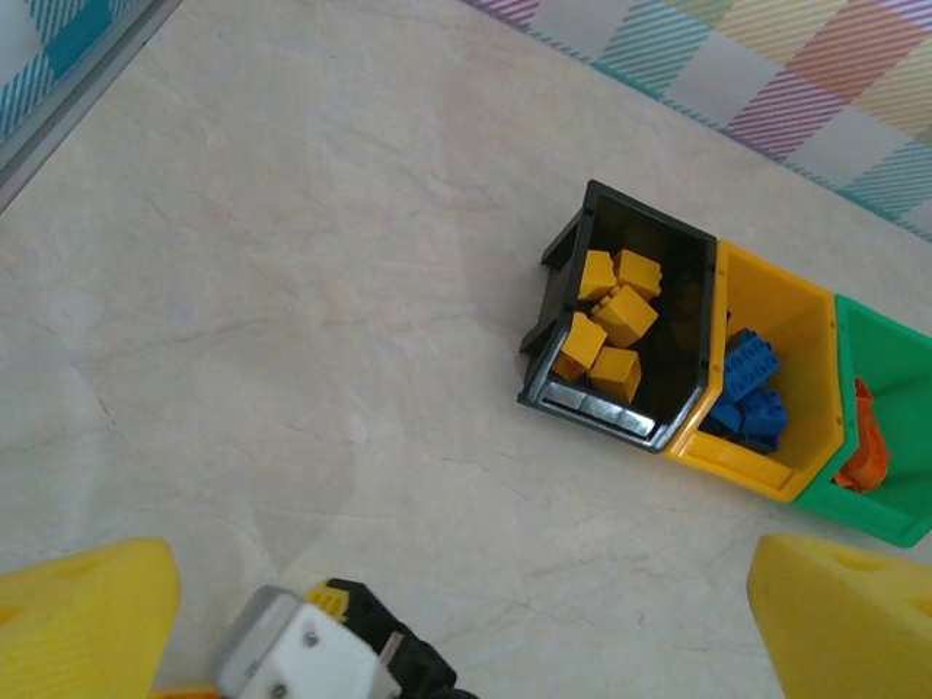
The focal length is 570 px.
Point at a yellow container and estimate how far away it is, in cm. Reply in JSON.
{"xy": [791, 312], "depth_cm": 50.1}
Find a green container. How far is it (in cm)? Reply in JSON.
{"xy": [884, 353], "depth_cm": 51.2}
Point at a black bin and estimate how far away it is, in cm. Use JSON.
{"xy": [613, 222], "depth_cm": 47.1}
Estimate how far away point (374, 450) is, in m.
0.398
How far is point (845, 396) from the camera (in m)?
0.444
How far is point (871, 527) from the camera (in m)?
0.463
